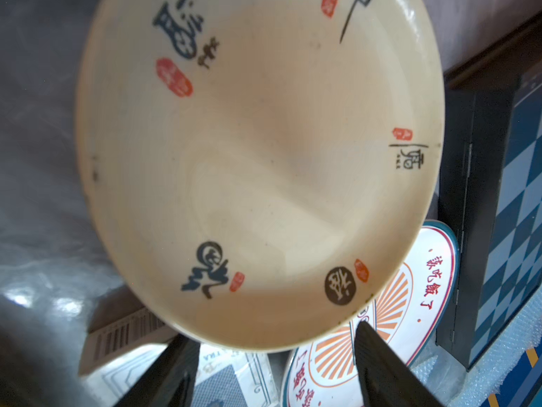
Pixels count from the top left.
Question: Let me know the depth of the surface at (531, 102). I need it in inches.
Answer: 4.9 in

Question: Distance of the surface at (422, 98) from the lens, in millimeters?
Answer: 107 mm

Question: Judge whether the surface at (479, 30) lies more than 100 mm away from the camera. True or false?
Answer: true

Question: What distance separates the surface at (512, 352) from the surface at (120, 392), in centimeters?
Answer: 68.5 cm

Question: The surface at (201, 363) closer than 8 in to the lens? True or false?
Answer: true

